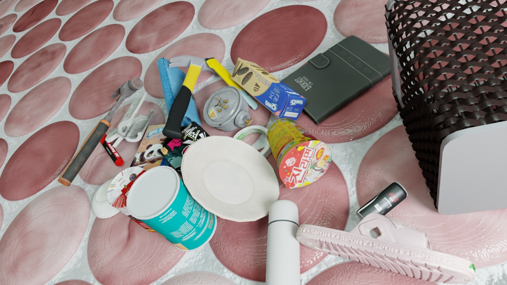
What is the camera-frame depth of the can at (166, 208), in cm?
65.2
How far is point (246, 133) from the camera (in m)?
0.755
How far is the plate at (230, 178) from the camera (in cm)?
66.4
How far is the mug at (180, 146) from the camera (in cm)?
78.7
